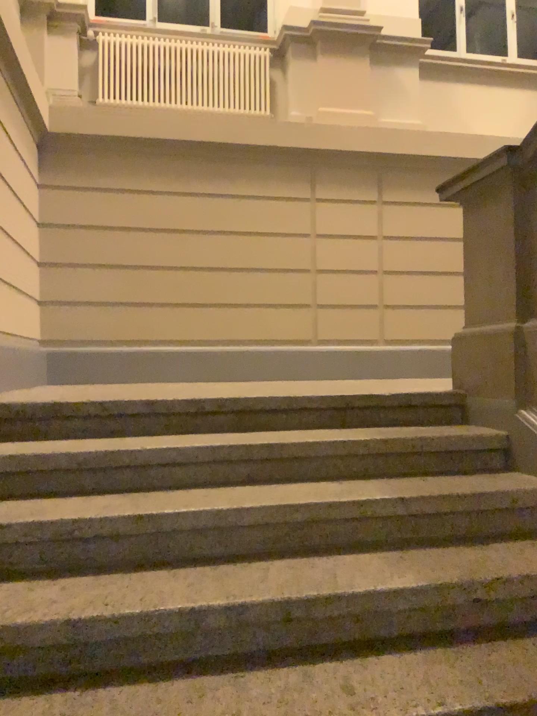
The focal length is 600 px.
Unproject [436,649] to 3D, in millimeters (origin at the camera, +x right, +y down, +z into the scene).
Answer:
(436, 770, 1543)

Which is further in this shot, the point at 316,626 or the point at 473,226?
the point at 473,226

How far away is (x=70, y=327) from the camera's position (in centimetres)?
462

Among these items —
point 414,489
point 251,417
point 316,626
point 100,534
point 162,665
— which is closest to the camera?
point 162,665

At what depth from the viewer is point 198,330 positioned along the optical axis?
16.1 ft

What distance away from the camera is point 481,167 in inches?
100

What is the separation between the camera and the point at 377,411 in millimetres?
2631

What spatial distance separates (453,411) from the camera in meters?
2.66

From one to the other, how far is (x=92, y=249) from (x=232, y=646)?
3.78 meters

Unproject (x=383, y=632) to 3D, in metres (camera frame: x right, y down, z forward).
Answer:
(0.31, 0.75, 1.60)

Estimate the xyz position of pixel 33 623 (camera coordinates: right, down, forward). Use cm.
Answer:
(-55, 65, 141)

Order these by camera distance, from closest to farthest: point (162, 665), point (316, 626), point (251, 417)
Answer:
point (162, 665)
point (316, 626)
point (251, 417)

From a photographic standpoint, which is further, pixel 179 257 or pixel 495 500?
pixel 179 257

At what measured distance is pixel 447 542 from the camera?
196cm

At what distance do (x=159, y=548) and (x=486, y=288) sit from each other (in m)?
1.72

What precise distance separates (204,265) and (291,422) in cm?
273

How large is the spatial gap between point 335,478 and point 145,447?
27.4 inches

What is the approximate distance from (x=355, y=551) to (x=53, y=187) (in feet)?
12.7

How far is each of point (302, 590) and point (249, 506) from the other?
1.20 ft

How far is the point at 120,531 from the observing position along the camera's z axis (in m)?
1.79

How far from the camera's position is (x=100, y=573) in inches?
68.9

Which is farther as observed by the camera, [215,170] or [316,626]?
[215,170]

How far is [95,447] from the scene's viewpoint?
2121 mm
